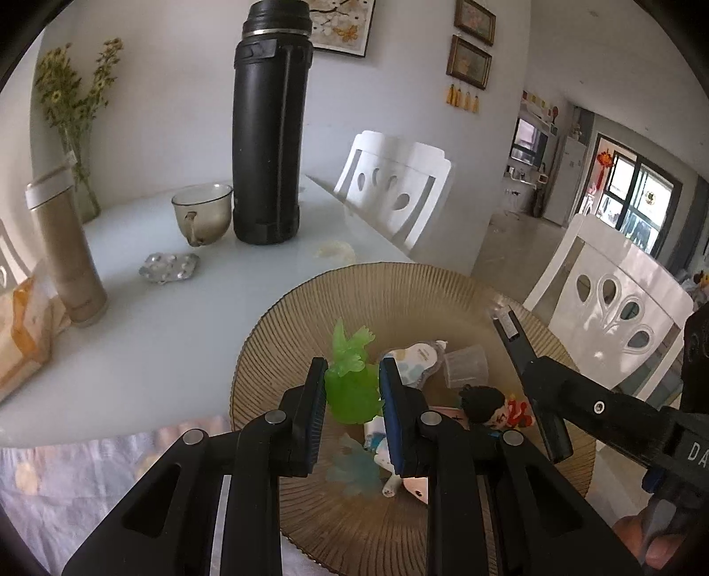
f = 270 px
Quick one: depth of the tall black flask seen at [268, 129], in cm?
29.4 centimetres.

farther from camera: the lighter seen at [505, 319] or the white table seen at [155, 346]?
The white table.

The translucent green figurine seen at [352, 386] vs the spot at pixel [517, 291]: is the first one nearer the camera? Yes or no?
Yes.

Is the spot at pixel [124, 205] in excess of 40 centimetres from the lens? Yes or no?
Yes.

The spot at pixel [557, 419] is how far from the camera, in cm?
8.2 centimetres.

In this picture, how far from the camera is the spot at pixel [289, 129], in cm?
29.6 centimetres.

